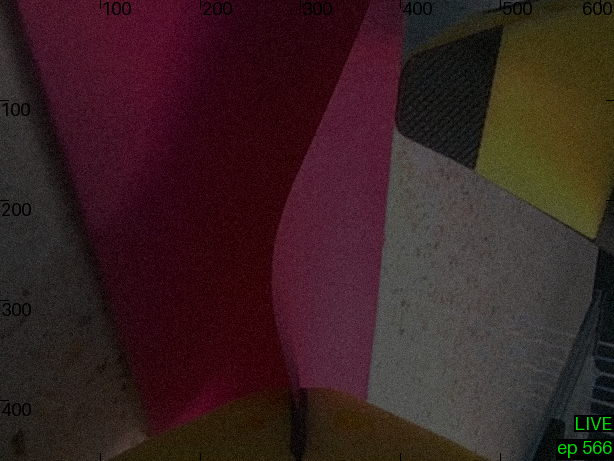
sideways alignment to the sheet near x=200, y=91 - 0.016 m left
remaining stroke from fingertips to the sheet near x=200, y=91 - 0.024 m
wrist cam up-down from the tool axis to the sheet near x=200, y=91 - 0.045 m up
